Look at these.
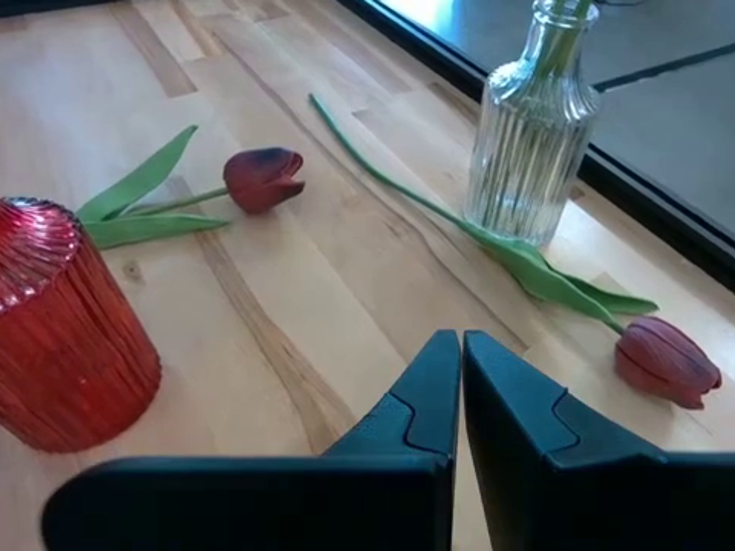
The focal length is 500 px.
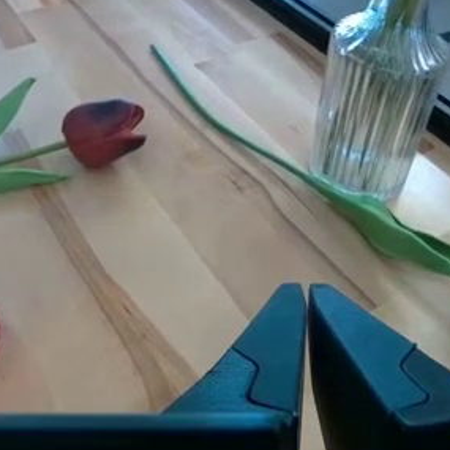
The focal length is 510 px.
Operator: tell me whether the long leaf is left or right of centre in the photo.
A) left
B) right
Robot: B)
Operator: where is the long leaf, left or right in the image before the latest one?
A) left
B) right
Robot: A)
